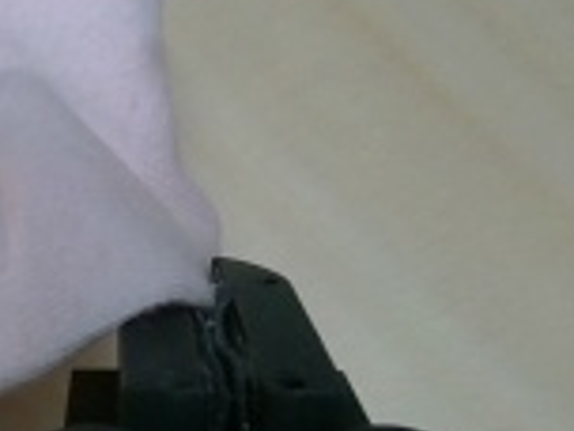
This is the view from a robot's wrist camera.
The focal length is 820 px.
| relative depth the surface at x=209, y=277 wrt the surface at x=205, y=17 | -7.8cm |
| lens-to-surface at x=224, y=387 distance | 8.4cm |
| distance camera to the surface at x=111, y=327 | 9.1cm |
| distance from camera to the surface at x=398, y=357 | 16.5cm |
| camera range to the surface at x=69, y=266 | 9.2cm |
